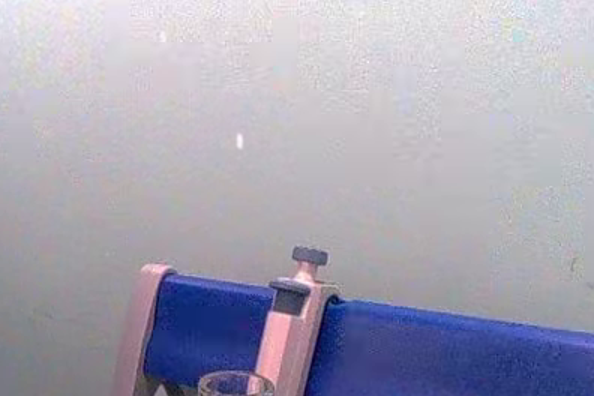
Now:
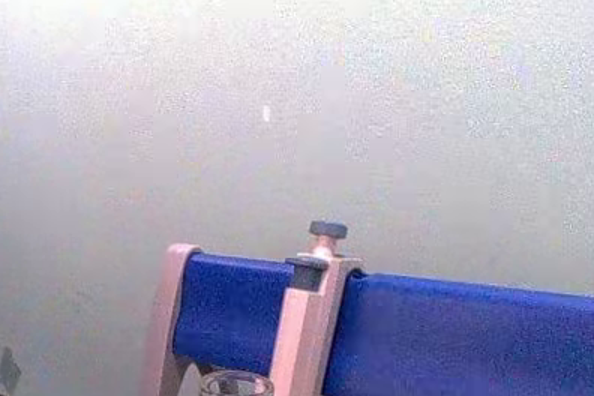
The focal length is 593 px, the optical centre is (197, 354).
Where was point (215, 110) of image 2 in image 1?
[187, 134]
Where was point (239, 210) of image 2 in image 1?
[208, 233]
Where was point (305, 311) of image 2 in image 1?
[287, 333]
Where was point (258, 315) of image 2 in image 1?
[231, 338]
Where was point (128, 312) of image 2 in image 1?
[88, 331]
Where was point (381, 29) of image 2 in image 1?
[354, 68]
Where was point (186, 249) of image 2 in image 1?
[160, 270]
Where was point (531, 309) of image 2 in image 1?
[504, 338]
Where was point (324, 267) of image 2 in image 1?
[306, 292]
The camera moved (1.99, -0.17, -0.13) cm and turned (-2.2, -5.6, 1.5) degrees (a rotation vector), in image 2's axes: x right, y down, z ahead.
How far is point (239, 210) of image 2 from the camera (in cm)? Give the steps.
In image 1: (208, 233)
Lens distortion: small
With the camera's turn undone = (208, 233) rotated by (2.2, 5.6, -1.5) degrees = (263, 207)
Parallax in x = 263 - 239 = 24 px
Pixels from centre = 263 - 197 = 66 px
Depth = (focal length * move right - pixels from centre * move ahead) / parallax = (593 * 1.99 - 66 * (-0.13)) / 24 = (1180.07 - (-8.58)) / 24 = 1188.65 / 24 = 49.5 cm
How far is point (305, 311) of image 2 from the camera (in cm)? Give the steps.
In image 1: (287, 333)
Lens distortion: small
With the camera's turn undone = (287, 333) rotated by (2.2, 5.6, -1.5) degrees = (347, 306)
Parallax in x = 347 - 305 = 42 px
Pixels from centre = 347 - 197 = 150 px
Depth = (focal length * move right - pixels from centre * move ahead) / parallax = (593 * 1.99 - 150 * (-0.13)) / 42 = (1180.07 - (-19.5)) / 42 = 1199.57 / 42 = 28.6 cm
